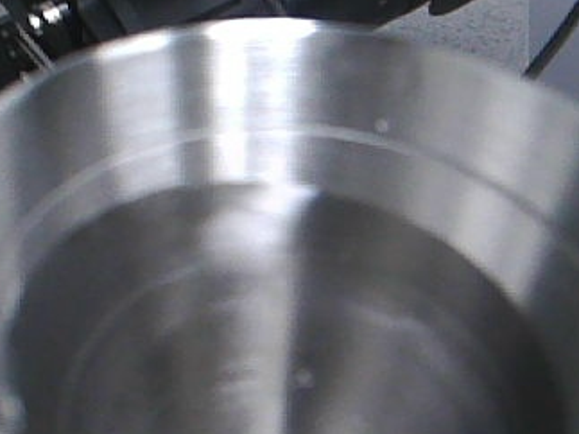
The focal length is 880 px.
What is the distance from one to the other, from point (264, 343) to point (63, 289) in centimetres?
3.3

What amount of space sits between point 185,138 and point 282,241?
0.073ft

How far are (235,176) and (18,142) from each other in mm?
35

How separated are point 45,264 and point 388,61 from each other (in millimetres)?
52

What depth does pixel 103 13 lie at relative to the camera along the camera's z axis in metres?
0.25

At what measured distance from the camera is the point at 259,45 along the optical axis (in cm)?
11.7

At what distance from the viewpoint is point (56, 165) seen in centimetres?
10.9

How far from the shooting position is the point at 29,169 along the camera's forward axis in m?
0.10

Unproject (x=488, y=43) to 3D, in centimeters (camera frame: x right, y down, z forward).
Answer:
(10.5, -9.1, 47.5)

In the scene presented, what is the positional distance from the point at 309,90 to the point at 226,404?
0.05 m

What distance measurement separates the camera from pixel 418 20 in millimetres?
483

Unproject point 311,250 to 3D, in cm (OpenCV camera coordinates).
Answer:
(0.3, 0.5, 13.2)

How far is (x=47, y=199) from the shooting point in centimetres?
11.0

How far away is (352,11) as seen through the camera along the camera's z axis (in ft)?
0.92

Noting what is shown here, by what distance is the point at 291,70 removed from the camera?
0.12 m

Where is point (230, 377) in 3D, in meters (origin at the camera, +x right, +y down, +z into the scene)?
(-0.009, 0.024, 0.133)

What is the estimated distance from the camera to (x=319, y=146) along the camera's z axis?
0.13 meters

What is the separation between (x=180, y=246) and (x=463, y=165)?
0.136 ft
